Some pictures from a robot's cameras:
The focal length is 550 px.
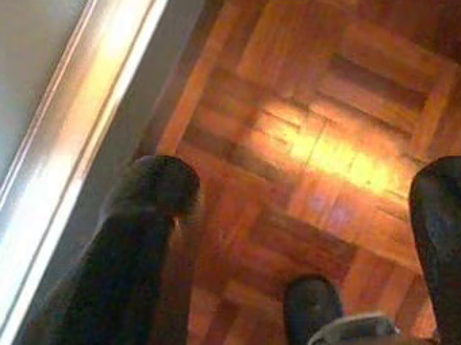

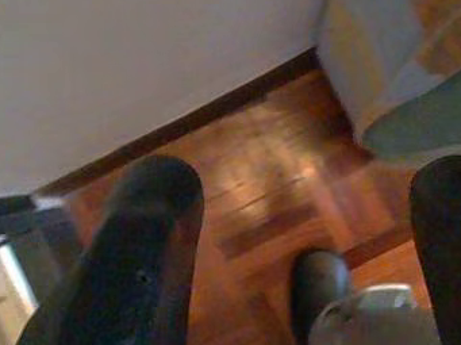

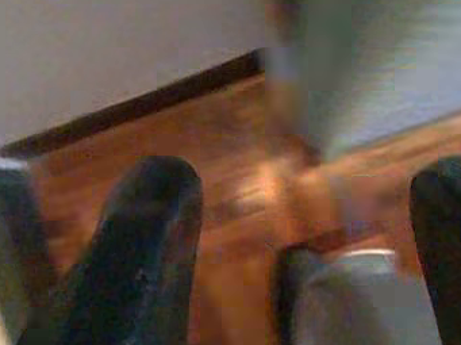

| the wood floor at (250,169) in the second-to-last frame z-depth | 26.1 in |
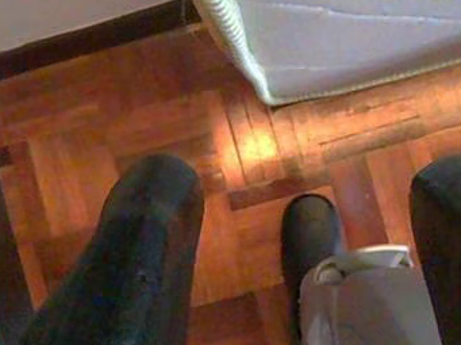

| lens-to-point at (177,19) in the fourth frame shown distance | 25.3 in |
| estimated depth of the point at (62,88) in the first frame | 20.0 in |
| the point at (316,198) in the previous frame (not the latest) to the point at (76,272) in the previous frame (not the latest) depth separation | 23.4 in |
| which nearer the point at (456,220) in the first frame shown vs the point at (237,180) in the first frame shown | The point at (456,220) in the first frame shown |
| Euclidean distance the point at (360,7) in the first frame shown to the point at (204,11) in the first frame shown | 7.8 in |
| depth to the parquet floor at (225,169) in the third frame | 26.4 in |
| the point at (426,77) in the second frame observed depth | 13.4 in |
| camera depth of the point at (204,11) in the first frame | 22.8 in |
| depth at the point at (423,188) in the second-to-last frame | 3.8 in |
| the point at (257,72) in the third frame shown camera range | 25.3 in |
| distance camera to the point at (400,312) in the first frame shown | 25.0 in |
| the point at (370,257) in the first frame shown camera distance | 25.2 in |
